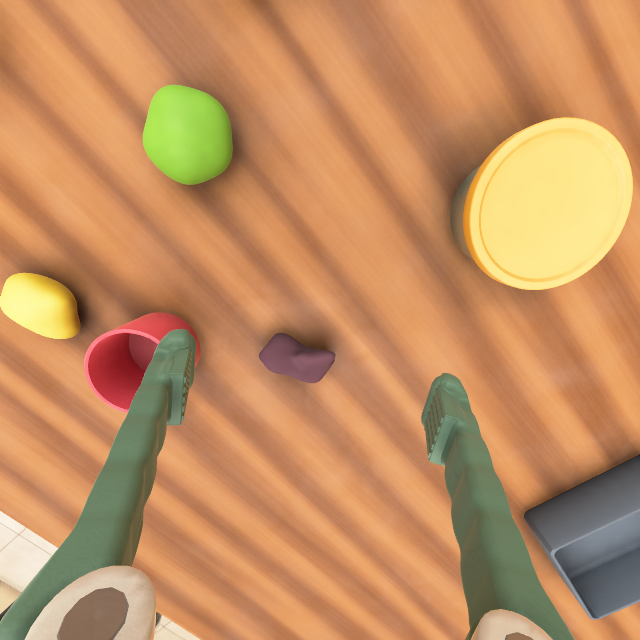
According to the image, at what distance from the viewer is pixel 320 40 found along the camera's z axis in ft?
0.65

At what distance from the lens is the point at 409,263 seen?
0.24 metres

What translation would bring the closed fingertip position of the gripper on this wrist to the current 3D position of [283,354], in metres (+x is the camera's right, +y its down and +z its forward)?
(-0.023, -0.006, 0.058)

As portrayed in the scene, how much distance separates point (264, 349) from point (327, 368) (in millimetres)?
51

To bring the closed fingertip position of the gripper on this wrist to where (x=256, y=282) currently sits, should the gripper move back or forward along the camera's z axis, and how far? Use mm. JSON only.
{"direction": "forward", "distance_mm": 66}

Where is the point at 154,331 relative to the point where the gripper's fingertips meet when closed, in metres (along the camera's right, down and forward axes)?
(-0.102, -0.024, 0.030)

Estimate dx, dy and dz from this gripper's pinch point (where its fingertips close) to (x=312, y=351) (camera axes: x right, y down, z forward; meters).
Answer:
(-0.002, -0.008, 0.063)

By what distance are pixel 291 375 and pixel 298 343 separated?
0.03m

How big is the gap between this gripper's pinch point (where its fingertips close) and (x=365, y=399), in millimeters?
112

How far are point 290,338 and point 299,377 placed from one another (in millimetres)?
30

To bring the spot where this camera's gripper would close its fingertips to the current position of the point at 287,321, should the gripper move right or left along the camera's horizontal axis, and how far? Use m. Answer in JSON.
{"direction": "left", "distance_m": 0.022}

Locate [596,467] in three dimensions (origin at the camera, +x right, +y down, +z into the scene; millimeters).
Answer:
(259, 138, 299)

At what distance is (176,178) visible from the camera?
0.638 ft

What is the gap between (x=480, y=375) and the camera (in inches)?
10.55

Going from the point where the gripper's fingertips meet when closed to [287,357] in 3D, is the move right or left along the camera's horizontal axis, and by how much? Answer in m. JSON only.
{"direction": "left", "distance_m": 0.020}

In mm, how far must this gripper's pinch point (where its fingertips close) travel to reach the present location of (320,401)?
104

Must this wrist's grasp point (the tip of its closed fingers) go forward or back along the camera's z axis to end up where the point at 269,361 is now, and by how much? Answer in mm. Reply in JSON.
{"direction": "forward", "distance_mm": 54}

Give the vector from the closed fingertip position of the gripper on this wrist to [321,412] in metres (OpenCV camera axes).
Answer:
(0.005, 0.048, 0.100)

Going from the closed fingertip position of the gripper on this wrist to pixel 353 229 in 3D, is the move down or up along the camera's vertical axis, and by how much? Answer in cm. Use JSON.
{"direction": "up", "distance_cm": 9.7}

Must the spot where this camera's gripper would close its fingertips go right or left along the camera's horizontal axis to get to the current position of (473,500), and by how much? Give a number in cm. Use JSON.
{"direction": "right", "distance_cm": 5.1}
